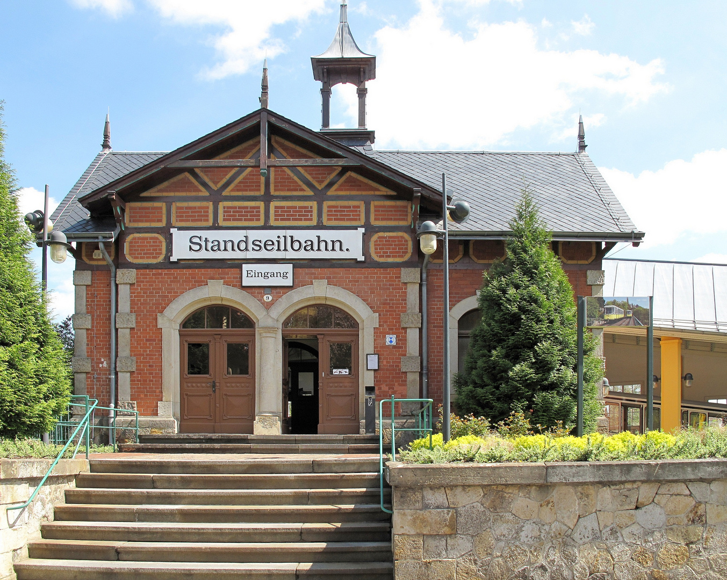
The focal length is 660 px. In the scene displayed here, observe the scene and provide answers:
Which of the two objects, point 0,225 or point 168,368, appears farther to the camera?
point 168,368

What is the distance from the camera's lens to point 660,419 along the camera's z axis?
1747 cm

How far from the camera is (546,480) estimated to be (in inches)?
269

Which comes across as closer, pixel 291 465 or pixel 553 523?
pixel 553 523

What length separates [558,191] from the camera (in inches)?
561

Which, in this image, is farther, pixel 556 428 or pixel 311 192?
pixel 311 192

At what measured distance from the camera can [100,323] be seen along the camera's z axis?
12.4 meters

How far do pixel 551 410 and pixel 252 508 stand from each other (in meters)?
5.04

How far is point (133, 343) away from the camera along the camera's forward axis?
12.3 meters

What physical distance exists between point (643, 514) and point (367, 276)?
6.67 m

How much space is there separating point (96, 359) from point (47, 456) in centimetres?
434

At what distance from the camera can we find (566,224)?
498 inches

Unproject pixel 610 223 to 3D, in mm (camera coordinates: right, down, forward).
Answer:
(4745, -1284, 12766)

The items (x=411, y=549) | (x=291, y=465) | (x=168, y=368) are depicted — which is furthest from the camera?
(x=168, y=368)

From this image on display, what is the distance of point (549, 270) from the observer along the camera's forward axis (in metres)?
11.4

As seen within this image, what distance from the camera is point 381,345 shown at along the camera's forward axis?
1231cm

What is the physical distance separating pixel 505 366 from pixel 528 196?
11.2ft

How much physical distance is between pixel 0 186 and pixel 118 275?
343 cm

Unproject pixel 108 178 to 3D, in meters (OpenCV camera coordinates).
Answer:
(-5.46, -2.40, 14.27)

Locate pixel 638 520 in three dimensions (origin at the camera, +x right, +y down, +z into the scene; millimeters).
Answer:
(2863, 2401, 6934)

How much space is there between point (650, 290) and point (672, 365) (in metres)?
3.30

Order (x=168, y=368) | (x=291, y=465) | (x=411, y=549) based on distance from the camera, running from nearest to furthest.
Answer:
(x=411, y=549) → (x=291, y=465) → (x=168, y=368)

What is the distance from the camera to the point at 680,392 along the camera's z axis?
16438 millimetres
